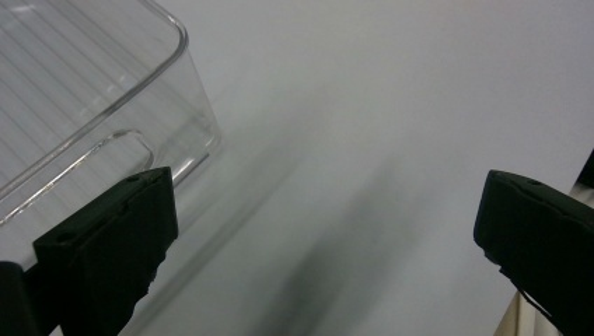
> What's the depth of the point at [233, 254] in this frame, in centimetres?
14.9
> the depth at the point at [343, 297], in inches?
5.8
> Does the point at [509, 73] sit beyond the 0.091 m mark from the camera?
yes
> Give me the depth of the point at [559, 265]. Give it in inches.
2.5
